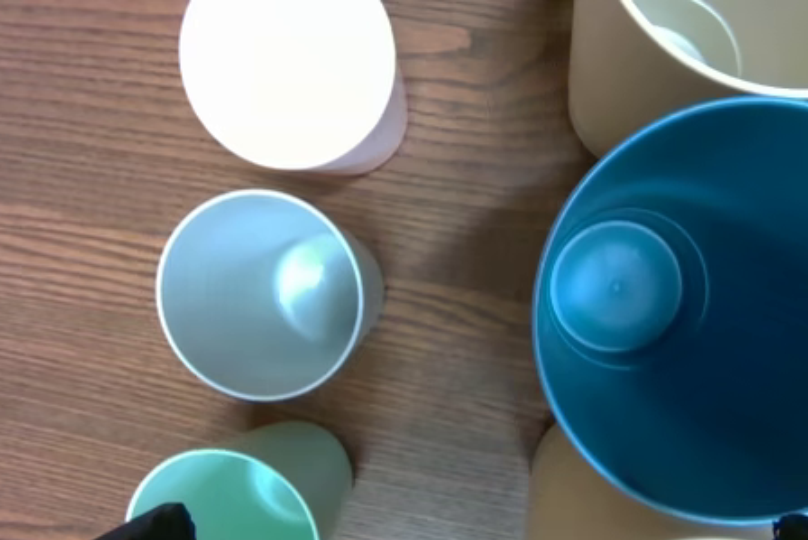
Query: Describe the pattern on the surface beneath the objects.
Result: Brown streaky wood grain
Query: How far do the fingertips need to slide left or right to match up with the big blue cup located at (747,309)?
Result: Something like 3.9 in to the right.
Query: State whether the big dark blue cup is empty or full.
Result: Empty
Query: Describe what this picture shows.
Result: Several plastic-looking cups in white, pale blue, green, beige and dark blue are seen from above on a brown wood-grain surface.
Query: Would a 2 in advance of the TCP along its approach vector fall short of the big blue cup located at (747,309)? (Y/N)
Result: Y.
